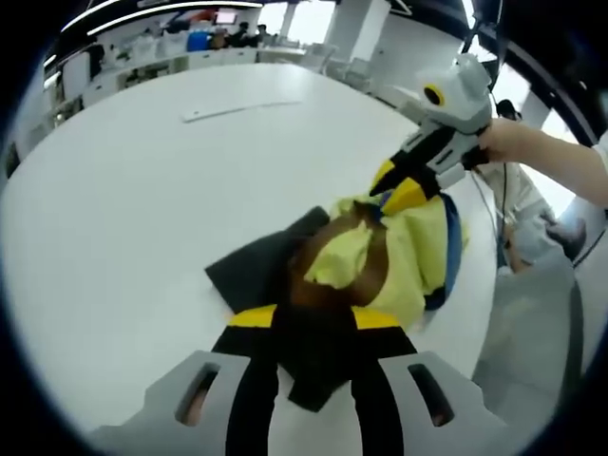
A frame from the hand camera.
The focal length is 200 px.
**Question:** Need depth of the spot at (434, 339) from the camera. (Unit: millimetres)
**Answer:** About 154 mm.

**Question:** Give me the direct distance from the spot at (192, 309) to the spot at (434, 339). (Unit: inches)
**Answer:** About 8.9 in.

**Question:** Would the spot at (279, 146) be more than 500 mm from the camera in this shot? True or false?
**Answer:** False.

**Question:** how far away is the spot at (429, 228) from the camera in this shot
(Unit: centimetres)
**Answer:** About 13.9 cm.

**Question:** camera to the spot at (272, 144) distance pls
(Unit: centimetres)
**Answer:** About 28.4 cm.

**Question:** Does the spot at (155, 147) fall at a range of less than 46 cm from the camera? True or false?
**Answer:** True.

